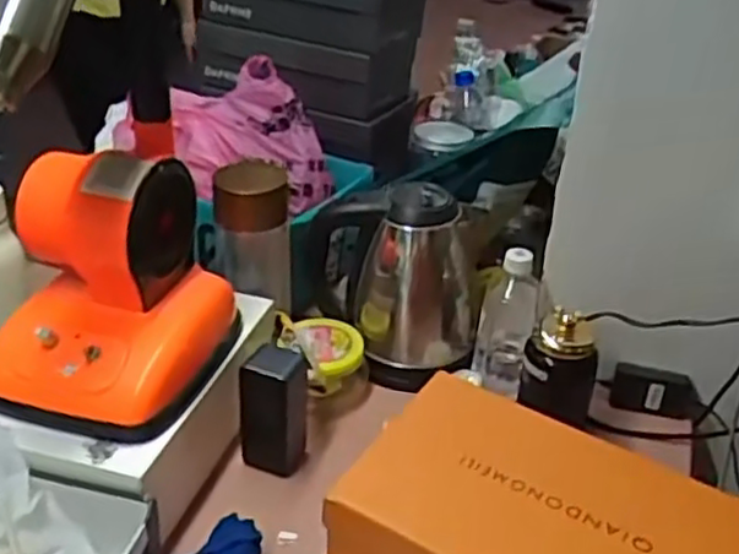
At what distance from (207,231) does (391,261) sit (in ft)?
0.802

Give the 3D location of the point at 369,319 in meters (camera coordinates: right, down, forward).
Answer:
(0.000, 0.049, 0.986)

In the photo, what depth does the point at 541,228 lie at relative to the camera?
1.276 metres

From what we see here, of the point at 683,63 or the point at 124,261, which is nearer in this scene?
the point at 124,261

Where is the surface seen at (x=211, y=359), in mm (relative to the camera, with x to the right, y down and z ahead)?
(-154, 81, 829)

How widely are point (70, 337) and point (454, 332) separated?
437 mm

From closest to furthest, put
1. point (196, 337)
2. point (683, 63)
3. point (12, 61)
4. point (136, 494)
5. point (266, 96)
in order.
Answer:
point (12, 61)
point (136, 494)
point (196, 337)
point (266, 96)
point (683, 63)

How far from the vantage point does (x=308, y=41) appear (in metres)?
1.229

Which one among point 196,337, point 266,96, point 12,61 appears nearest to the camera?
point 12,61

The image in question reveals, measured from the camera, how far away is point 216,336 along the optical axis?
845mm

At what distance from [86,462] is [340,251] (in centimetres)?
50.8

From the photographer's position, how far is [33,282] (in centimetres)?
90.2

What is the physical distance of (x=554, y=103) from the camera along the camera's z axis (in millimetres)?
984

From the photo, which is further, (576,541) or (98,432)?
(98,432)

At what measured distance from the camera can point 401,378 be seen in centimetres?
99.3

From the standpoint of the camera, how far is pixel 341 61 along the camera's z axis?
1.230 m

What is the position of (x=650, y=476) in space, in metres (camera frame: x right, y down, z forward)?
(0.210, 0.149, 0.625)

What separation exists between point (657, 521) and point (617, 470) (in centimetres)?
5.1

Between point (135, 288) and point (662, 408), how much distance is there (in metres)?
0.602

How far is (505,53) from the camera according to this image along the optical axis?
2.318m

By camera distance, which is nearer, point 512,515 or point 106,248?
point 512,515

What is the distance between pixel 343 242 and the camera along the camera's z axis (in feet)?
3.728

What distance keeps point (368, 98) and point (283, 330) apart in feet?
1.605
